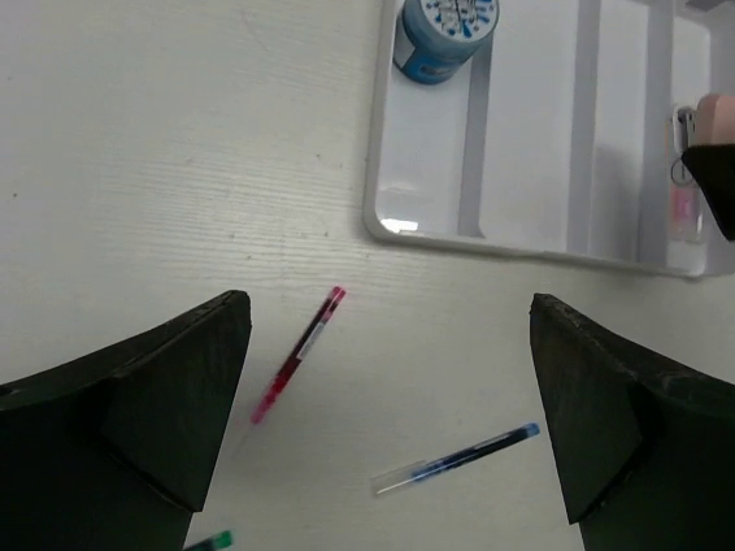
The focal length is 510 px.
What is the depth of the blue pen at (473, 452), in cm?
40.9
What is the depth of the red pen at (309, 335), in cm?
35.8
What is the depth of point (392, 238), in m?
0.385
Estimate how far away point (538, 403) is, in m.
0.425
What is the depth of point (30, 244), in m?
0.328
